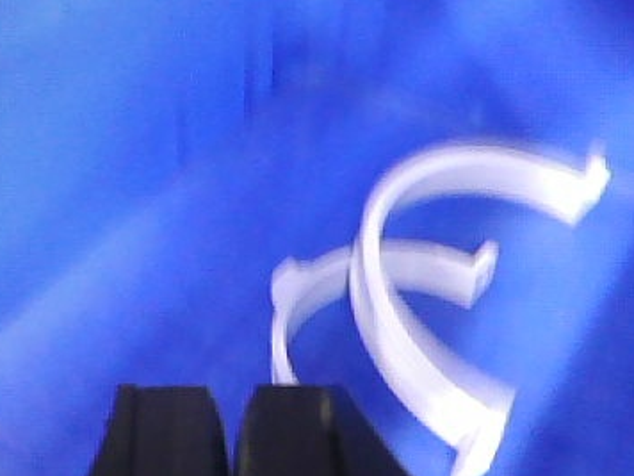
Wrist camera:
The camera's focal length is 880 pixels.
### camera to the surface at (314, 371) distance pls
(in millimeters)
It's about 385 millimeters away.

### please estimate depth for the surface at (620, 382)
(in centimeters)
Close to 39.8 centimeters.

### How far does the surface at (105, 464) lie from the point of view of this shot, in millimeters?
Estimated at 92 millimeters.

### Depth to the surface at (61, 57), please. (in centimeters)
33.9 centimeters, roughly.

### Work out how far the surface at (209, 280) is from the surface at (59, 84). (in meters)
About 0.121 meters.

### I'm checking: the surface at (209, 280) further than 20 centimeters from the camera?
yes

